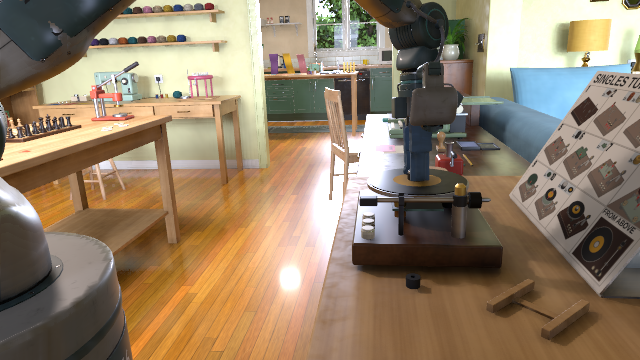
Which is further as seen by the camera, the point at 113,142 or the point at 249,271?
the point at 249,271

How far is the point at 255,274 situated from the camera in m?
2.398

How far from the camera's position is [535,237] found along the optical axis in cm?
77.3

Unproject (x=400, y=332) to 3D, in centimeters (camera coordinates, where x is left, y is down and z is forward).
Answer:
(-9.4, 17.9, 52.7)

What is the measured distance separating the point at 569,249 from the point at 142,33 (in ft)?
15.111

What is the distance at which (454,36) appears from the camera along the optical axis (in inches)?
130.86

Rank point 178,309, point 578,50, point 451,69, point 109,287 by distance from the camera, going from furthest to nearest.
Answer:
point 578,50 > point 451,69 > point 178,309 > point 109,287

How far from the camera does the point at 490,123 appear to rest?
2214 millimetres

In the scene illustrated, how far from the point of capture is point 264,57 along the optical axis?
8171mm

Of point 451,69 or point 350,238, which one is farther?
point 451,69

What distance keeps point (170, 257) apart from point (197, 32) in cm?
259.3

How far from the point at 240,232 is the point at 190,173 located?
5.997ft

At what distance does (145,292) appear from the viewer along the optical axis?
2.256 m

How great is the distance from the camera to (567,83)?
8.225 feet

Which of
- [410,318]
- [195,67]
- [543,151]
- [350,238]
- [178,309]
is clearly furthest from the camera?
[195,67]

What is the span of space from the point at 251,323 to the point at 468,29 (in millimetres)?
2771

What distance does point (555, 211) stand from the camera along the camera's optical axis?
77.6 cm

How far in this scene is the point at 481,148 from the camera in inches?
67.60

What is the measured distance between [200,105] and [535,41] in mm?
3045

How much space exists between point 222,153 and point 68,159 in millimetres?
2213

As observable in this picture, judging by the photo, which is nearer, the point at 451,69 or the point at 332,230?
the point at 332,230

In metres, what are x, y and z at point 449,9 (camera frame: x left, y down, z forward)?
(-1.168, -1.538, 4.055)

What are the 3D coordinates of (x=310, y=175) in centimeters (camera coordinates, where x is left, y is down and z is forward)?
(9.1, -4.3, 432.3)
